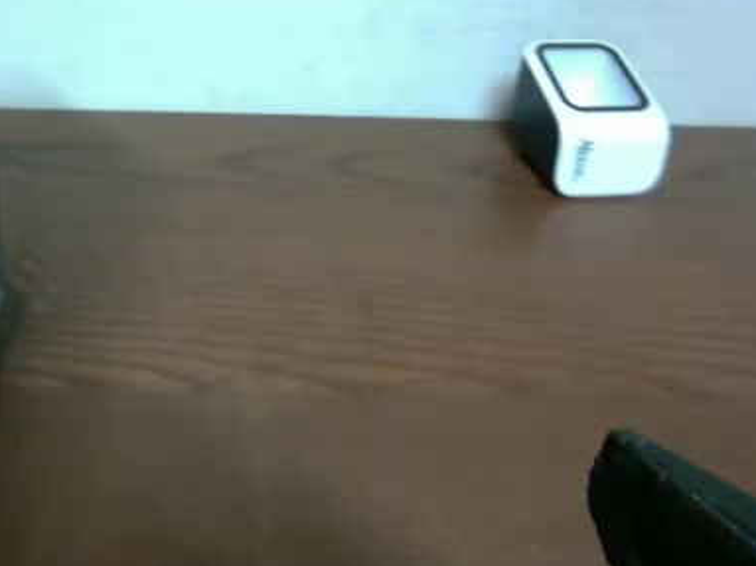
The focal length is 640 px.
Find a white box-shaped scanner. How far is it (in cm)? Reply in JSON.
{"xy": [591, 125], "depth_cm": 46.8}
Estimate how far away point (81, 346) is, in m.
0.347
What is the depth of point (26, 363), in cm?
33.4
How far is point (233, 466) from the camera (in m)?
0.288
